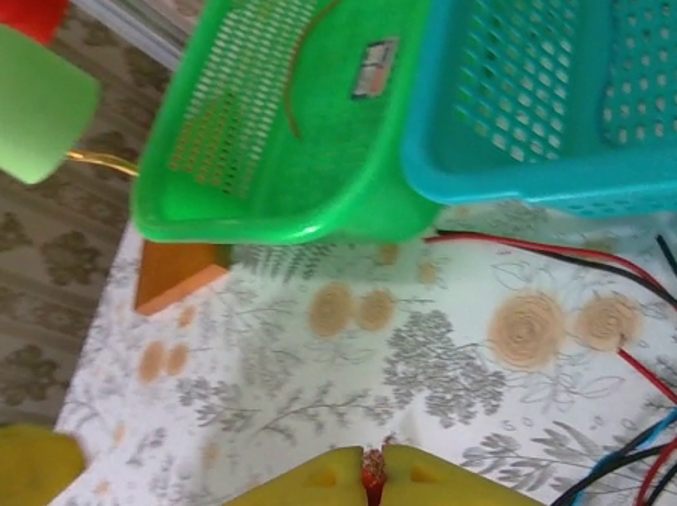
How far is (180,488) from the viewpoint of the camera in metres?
0.44

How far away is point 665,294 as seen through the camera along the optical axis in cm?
26.1

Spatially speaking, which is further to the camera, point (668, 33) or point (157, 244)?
point (157, 244)

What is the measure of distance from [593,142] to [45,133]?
0.32 metres

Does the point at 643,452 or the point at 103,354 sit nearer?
the point at 643,452

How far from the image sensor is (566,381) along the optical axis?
0.28 m

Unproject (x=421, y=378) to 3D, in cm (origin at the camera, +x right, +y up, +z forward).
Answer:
(4.8, -7.2, 33.6)

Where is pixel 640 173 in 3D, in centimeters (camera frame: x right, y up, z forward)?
(9.6, 2.5, 18.3)

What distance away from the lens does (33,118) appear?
0.36 m

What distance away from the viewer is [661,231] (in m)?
0.28

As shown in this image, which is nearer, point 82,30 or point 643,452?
point 643,452

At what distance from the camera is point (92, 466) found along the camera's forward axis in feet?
1.76

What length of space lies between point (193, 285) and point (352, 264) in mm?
178

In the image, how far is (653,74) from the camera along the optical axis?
0.30 meters

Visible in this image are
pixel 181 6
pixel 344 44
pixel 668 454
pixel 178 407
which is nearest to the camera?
pixel 668 454

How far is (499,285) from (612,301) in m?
0.06

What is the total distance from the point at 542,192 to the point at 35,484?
225 mm

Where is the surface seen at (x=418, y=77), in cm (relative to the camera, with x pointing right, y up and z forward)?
(3.7, 8.1, 27.1)

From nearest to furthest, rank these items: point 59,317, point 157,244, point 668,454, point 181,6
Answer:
point 668,454, point 157,244, point 59,317, point 181,6

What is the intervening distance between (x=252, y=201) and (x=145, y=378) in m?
0.19

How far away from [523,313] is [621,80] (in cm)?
14.0

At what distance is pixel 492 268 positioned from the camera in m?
0.33

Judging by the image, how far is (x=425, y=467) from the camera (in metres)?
0.08
